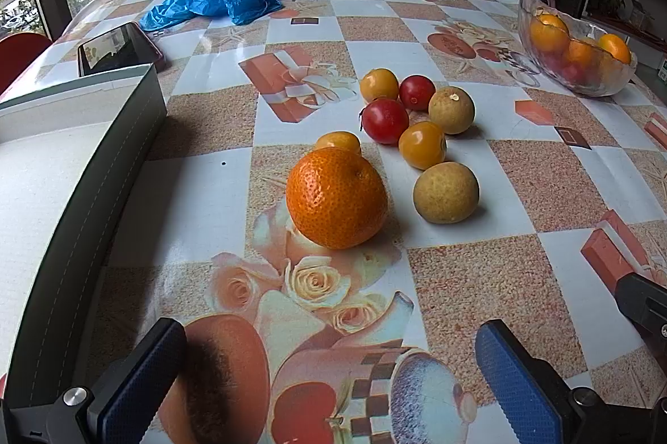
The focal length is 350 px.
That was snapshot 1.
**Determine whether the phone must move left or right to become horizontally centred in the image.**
Right.

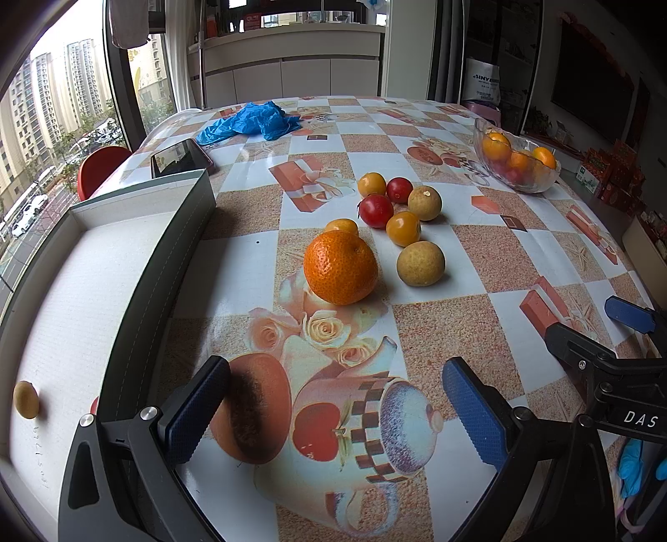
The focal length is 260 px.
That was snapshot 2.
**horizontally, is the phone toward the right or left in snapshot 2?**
Left.

